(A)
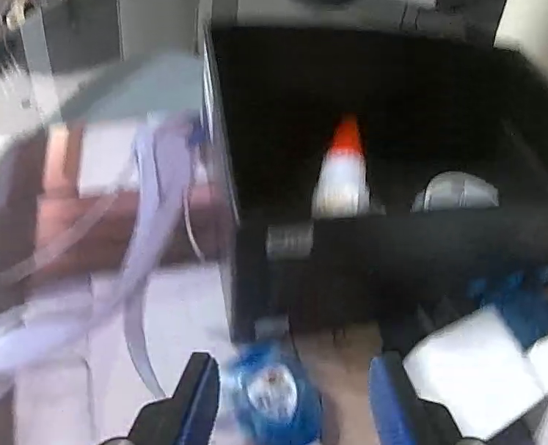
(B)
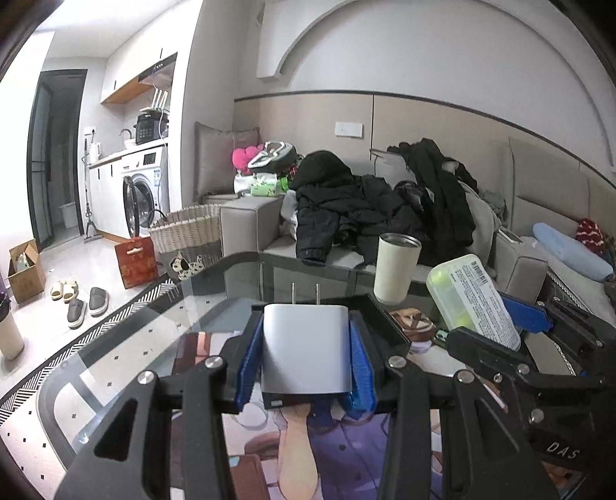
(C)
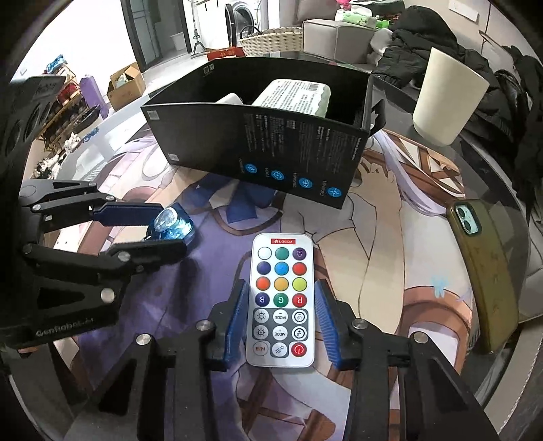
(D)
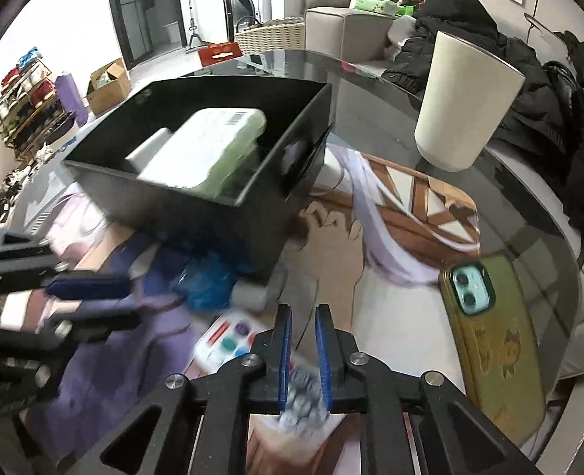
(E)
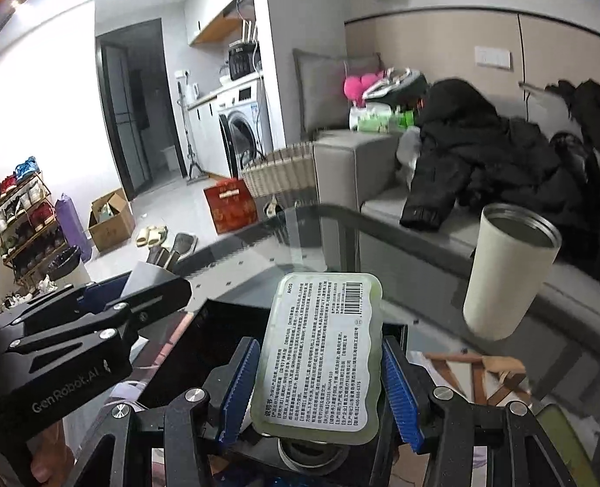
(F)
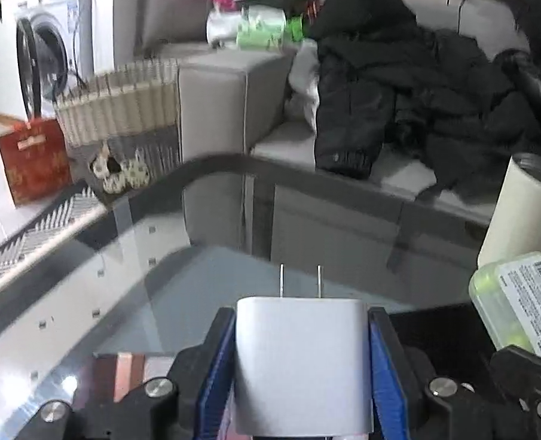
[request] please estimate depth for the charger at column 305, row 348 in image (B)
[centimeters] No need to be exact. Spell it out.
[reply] Ten centimetres
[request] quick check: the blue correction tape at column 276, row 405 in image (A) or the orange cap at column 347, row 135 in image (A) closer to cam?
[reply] The blue correction tape
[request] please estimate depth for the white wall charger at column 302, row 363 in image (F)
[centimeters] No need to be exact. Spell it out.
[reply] Ten centimetres
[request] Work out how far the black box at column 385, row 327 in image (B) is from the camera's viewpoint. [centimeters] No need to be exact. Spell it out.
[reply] Twenty-nine centimetres
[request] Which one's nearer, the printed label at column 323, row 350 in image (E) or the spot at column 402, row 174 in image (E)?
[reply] The printed label at column 323, row 350 in image (E)
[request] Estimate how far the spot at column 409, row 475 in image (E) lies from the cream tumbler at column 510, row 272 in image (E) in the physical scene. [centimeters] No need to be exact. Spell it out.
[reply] Nineteen centimetres
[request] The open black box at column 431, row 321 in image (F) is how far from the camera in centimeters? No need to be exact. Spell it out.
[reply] Twenty-one centimetres
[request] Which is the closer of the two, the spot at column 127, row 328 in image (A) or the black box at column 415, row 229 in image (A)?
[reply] The black box at column 415, row 229 in image (A)
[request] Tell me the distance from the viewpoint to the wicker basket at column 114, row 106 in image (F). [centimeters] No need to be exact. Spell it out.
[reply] Ninety-two centimetres
